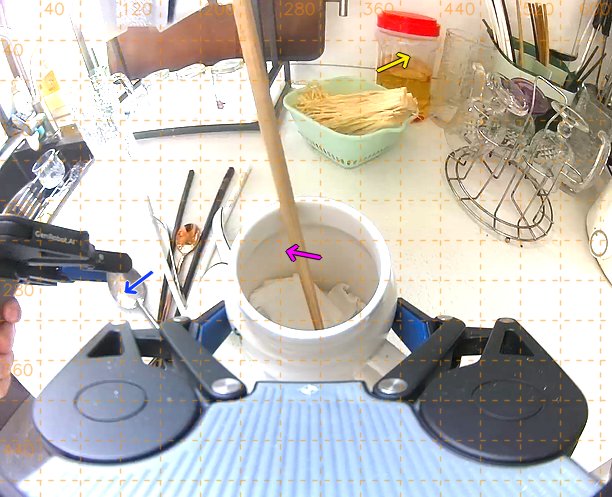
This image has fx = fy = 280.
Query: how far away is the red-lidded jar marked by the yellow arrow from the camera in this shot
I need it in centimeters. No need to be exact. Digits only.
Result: 32
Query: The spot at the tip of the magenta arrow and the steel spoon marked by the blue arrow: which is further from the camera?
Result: steel spoon marked by the blue arrow
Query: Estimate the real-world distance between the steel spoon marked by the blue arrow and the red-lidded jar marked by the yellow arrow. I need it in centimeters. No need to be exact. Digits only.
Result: 45
